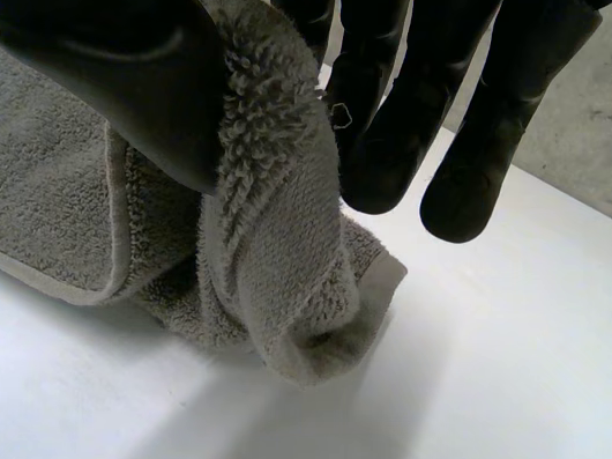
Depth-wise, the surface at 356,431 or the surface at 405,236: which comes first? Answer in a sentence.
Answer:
Measured from the camera, the closer of the surface at 356,431 and the surface at 405,236 is the surface at 356,431.
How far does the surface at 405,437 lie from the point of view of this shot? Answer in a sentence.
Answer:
The surface at 405,437 has a depth from the camera of 21.1 cm.
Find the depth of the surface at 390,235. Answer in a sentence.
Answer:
The picture puts the surface at 390,235 at a depth of 36.1 cm.
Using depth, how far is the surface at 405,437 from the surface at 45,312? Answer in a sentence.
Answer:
The vector from the surface at 405,437 to the surface at 45,312 has a length of 17.3 cm.
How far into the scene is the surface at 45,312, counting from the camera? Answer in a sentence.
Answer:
The distance between the lens and the surface at 45,312 is 19.8 cm.
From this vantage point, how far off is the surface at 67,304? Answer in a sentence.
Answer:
In this image, the depth of the surface at 67,304 is roughly 20.5 cm.
